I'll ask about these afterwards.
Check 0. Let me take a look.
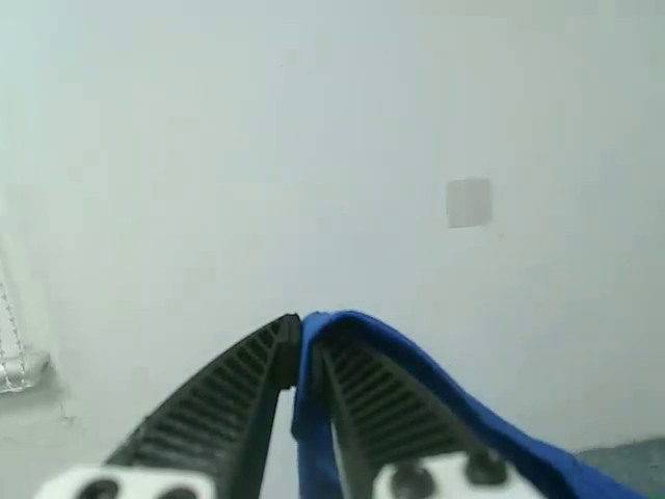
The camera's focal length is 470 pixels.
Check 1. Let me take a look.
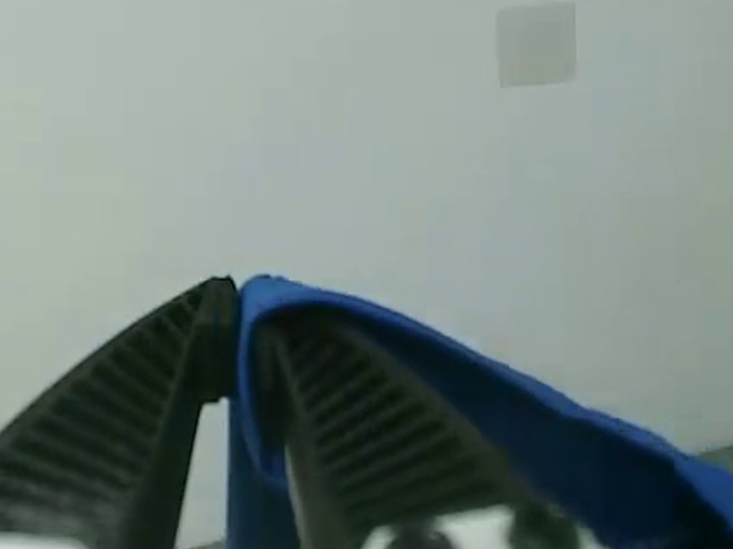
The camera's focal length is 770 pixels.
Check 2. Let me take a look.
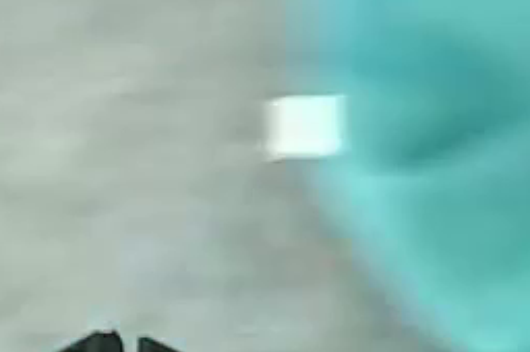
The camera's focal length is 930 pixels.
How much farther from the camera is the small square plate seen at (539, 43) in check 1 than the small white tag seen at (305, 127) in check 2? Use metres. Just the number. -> 0.35
